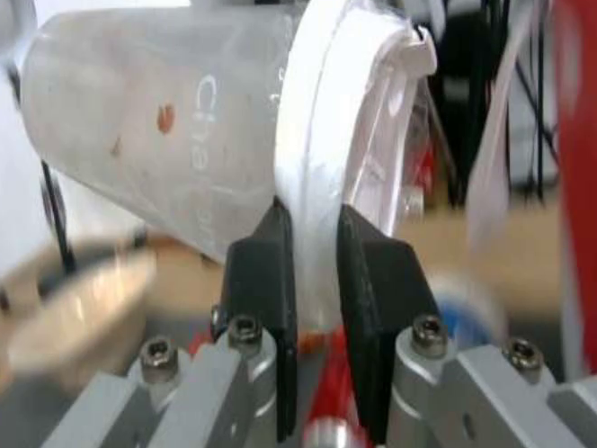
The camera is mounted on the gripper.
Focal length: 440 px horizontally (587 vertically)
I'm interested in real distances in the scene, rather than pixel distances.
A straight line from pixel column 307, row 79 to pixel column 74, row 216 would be 101.6 centimeters long.
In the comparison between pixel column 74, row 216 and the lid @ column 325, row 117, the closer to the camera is the lid @ column 325, row 117.
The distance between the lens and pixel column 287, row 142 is 12.4 centimeters.
